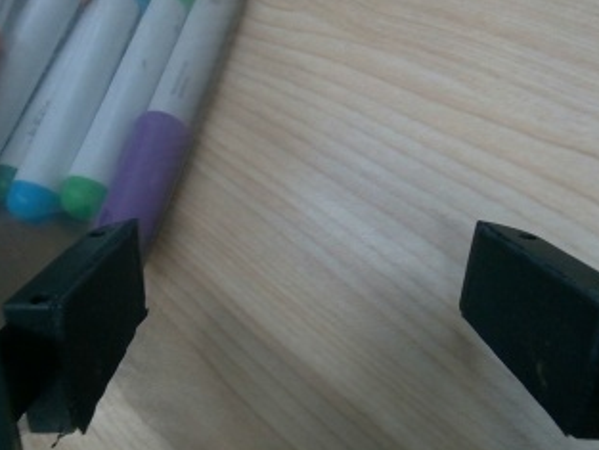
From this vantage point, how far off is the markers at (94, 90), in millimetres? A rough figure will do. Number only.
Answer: 133
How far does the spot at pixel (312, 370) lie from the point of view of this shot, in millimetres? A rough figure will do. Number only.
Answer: 109
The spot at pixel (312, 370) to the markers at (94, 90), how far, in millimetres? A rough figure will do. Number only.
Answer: 112
